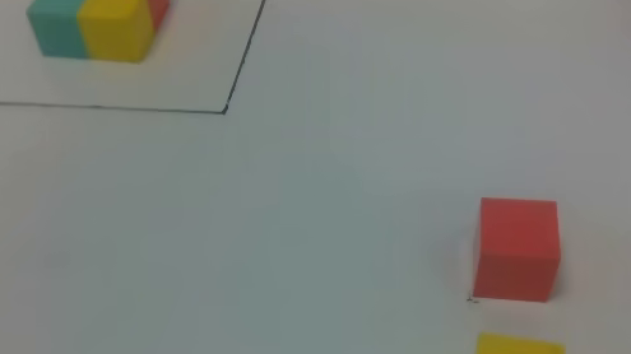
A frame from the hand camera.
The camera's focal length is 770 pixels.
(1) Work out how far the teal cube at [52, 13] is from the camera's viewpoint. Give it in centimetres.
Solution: ~57.7 centimetres
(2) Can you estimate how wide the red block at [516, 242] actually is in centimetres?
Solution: ~4.1 centimetres
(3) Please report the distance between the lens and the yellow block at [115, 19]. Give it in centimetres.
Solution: ~56.9 centimetres
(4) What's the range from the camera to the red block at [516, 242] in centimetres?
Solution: ~40.8 centimetres
